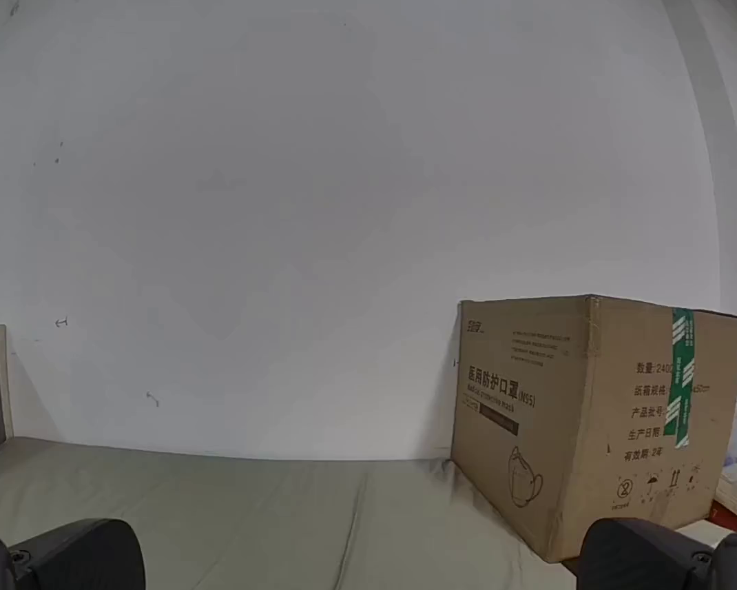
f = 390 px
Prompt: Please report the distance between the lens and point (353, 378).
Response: 111.9 cm

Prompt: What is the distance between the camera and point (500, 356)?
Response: 89.0 cm

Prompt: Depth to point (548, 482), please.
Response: 62.1 cm

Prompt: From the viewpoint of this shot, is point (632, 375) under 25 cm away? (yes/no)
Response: No

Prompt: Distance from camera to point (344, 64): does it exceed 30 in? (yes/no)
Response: Yes

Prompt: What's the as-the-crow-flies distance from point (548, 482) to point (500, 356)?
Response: 33.5 cm

